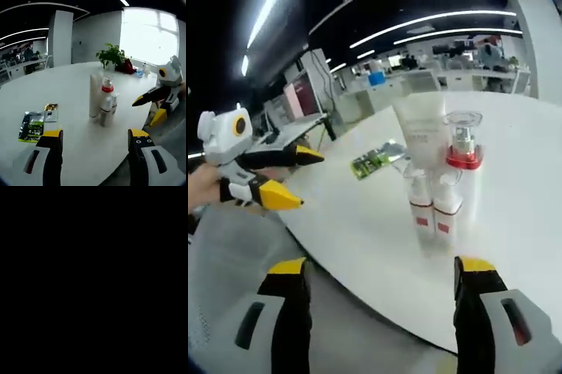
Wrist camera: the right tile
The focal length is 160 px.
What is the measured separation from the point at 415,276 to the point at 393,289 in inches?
1.37

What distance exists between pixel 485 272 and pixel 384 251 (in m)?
0.190

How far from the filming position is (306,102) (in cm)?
68.0

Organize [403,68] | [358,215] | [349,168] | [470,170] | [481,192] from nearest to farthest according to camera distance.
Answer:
[470,170] → [481,192] → [358,215] → [349,168] → [403,68]

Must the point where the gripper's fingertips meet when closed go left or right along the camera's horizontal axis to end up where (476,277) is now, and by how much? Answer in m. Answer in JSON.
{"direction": "right", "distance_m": 0.039}

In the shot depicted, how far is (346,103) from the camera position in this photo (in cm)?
345.2

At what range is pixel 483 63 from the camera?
7.130 ft

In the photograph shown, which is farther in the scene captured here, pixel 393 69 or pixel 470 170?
pixel 393 69

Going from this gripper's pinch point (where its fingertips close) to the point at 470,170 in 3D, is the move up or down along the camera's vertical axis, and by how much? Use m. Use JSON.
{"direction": "up", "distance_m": 0.073}

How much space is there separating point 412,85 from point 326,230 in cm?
217.2

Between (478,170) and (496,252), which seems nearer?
(478,170)

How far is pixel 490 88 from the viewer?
89.44 inches

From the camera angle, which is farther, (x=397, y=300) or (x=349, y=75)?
(x=349, y=75)

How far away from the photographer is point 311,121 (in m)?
0.674

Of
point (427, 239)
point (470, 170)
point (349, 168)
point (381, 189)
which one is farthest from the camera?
point (349, 168)

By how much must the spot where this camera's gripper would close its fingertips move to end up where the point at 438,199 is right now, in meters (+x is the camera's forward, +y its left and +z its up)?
(0.034, -0.049, 0.044)

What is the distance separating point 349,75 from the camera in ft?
14.343

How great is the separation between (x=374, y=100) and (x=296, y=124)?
244.5 centimetres

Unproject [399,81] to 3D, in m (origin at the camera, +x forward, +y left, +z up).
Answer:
(2.283, -0.384, 1.727)

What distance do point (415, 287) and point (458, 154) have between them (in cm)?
17.1

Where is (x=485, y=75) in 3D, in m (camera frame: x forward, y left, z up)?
(1.485, -1.478, 1.524)

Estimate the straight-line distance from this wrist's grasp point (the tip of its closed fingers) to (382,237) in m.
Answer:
0.140

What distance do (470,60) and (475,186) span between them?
4567mm

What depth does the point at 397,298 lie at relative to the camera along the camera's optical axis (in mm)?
179

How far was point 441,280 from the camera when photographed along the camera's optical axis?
0.584ft

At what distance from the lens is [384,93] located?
257.2 centimetres

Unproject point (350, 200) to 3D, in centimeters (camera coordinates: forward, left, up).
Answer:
(36.8, 5.5, -3.0)
